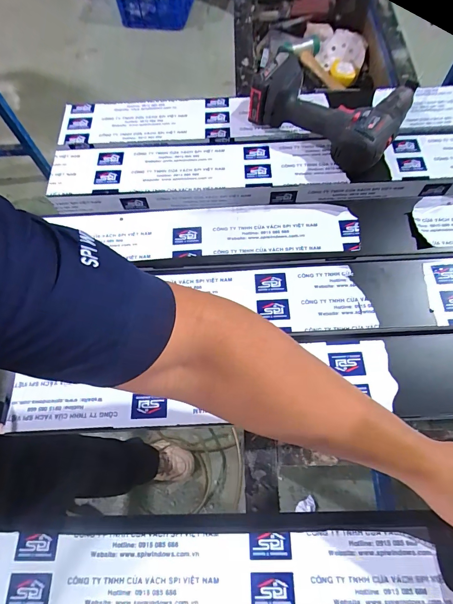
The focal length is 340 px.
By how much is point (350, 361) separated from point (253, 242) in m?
0.215

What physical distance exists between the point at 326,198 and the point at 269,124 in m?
0.163

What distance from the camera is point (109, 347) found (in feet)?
0.662

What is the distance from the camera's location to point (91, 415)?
1.359ft

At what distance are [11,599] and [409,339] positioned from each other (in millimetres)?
530

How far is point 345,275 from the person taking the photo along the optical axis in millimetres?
476

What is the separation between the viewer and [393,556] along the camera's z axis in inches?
13.76

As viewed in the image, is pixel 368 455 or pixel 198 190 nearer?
pixel 368 455

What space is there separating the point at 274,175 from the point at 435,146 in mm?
277

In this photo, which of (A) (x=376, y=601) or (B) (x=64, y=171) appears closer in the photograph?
(A) (x=376, y=601)

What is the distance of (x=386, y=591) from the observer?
33.8 centimetres

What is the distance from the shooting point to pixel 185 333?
0.812 ft

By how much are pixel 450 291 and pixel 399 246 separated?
92 millimetres

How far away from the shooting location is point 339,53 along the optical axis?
34.32 inches

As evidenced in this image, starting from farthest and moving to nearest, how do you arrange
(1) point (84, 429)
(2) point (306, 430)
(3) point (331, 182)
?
(3) point (331, 182) → (1) point (84, 429) → (2) point (306, 430)

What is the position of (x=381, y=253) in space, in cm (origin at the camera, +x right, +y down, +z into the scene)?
(22.4, -7.1, 49.1)

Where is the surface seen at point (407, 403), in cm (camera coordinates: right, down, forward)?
(21.8, 12.2, 40.8)

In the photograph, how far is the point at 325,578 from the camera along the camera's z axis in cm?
34.4

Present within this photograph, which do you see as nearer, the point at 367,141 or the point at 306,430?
the point at 306,430

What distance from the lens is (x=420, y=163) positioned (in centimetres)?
55.0

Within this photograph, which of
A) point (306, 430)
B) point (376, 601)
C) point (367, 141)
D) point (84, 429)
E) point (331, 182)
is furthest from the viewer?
point (331, 182)

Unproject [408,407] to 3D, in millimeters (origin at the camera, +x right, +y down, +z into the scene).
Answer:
(217, 126, 406)

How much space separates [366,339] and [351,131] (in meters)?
0.312
